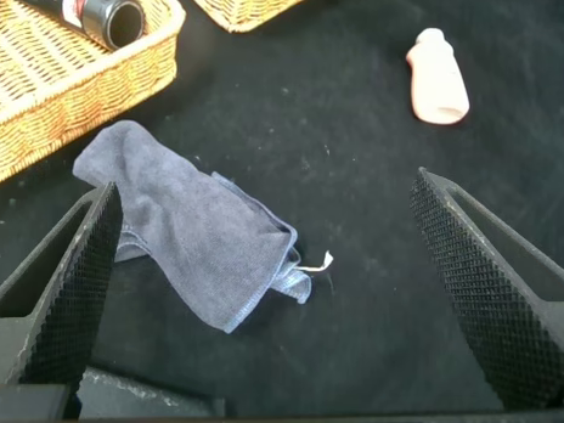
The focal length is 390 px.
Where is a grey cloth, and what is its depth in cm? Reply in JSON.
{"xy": [219, 242], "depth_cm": 26.4}
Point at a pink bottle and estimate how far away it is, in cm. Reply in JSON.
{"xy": [440, 99], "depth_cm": 38.8}
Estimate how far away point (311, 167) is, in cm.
36.2
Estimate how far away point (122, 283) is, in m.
0.286
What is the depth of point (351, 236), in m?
0.337
